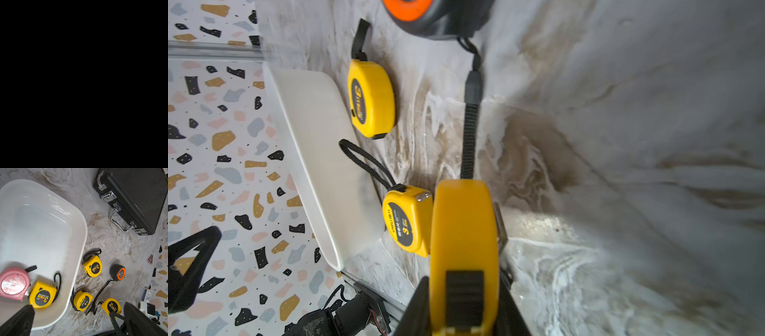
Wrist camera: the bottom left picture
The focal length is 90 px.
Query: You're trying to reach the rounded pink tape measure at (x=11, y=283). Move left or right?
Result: left
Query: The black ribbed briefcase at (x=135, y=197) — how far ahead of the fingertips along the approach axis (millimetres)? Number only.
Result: 262
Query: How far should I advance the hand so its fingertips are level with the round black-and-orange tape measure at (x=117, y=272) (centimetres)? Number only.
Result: 21.1
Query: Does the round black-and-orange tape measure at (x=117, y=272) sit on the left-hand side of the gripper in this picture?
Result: nope
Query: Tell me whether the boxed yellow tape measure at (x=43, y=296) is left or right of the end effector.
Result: left
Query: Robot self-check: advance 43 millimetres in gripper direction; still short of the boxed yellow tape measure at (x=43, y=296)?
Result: yep
